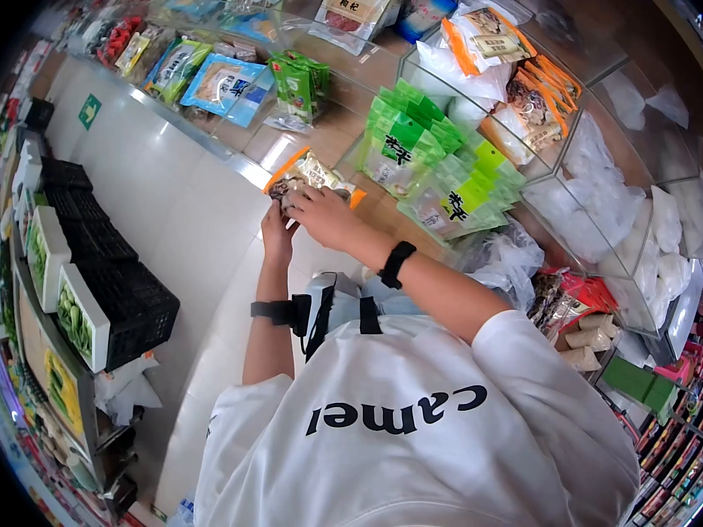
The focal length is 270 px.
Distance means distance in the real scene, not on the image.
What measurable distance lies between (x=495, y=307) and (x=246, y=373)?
35.3 centimetres

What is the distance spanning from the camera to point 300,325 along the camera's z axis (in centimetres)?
43.0

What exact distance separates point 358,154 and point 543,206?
41.4 centimetres

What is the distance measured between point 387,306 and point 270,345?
0.951 feet

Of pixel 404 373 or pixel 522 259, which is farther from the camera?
pixel 522 259

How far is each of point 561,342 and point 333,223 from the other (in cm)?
78.2

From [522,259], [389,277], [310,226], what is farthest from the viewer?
[522,259]

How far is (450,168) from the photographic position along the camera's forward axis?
409mm

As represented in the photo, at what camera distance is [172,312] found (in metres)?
1.325

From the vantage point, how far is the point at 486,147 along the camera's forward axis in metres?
0.389

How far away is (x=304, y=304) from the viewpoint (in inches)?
17.27

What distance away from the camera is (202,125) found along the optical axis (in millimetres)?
637

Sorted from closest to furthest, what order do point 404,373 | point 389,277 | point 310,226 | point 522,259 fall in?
1. point 404,373
2. point 389,277
3. point 310,226
4. point 522,259

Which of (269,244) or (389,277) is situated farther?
(269,244)

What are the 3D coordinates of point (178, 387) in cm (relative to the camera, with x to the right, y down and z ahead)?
(-123.2, 86.4, 146.3)

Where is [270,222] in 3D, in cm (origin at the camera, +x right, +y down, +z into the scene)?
(-13.5, -6.8, 43.0)

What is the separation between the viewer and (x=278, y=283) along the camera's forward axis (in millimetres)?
403

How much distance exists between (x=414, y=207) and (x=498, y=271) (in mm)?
239

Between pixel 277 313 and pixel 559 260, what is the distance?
0.689 meters

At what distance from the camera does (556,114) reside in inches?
12.61

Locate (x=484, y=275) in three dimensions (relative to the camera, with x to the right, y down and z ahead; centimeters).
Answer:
(26.8, 2.5, 50.0)

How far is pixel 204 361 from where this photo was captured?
4.734 feet
